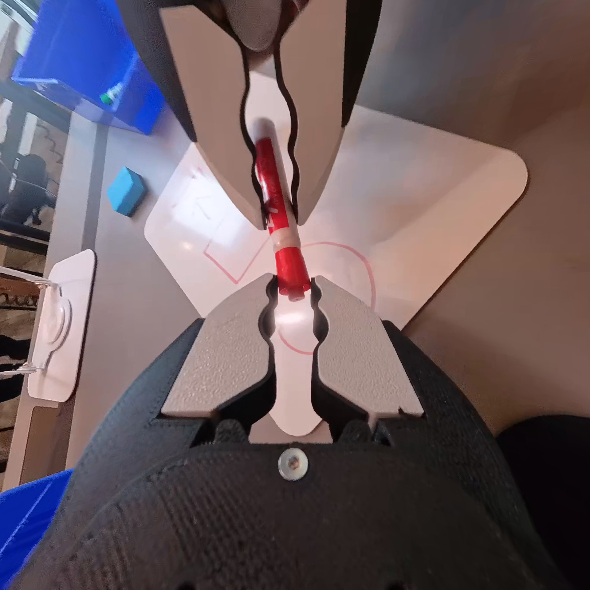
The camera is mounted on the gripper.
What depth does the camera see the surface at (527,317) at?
~13.0 centimetres
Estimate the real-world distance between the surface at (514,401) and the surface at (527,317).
~4.3 centimetres
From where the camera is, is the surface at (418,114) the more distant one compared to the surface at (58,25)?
no
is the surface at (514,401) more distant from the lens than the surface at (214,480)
yes
